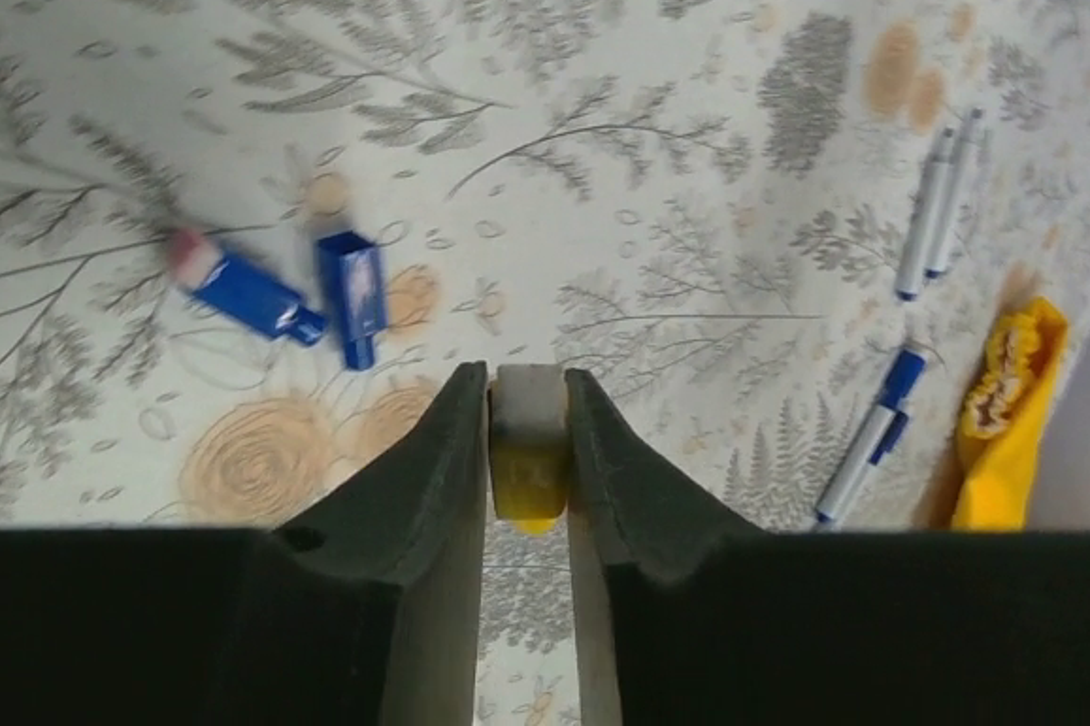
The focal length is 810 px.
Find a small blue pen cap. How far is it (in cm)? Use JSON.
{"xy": [347, 255], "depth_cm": 18.9}
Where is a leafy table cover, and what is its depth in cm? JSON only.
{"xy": [587, 48], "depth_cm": 22.8}
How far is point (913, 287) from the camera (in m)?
0.41
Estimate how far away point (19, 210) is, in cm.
15.2
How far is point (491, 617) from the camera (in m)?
0.29
